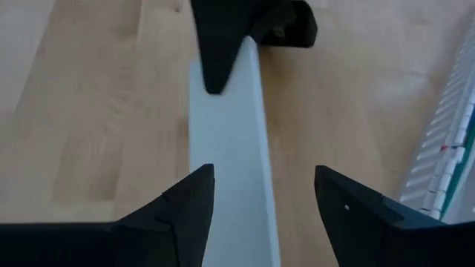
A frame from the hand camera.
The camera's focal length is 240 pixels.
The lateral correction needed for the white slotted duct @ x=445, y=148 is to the right.
